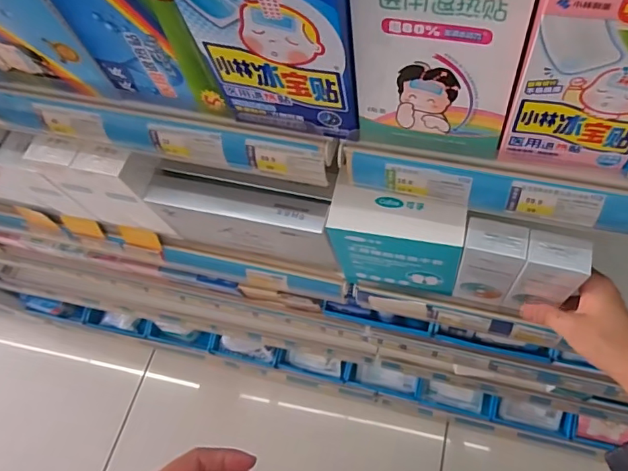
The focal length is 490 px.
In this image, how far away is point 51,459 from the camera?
70.21 inches

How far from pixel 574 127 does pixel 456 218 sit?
0.140m

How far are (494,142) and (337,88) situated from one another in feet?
0.382

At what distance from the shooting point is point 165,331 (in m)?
1.215

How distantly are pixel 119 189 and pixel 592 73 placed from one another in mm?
418

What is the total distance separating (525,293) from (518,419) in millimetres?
713

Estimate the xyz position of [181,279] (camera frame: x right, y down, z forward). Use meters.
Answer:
(-0.197, 0.064, 0.791)

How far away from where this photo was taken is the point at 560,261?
1.234 ft

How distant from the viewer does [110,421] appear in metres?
1.842

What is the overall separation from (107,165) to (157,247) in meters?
0.160

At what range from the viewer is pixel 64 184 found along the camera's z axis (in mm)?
527

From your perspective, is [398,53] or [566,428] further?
[566,428]

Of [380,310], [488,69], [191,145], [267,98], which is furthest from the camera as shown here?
[380,310]

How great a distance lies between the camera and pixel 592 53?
0.233 m

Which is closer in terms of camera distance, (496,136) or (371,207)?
(496,136)

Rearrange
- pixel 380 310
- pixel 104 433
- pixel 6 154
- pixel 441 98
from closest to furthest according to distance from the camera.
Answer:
pixel 441 98
pixel 6 154
pixel 380 310
pixel 104 433

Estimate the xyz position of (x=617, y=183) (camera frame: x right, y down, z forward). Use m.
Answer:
(0.213, -0.036, 0.313)

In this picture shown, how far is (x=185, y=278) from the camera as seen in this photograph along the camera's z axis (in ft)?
2.553

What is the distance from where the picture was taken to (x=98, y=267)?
843 mm

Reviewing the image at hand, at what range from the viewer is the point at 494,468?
1273mm

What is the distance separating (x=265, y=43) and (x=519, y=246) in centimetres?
25.4

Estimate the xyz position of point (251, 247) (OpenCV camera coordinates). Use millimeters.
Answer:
(-64, 11, 545)

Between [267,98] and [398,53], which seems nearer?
[398,53]
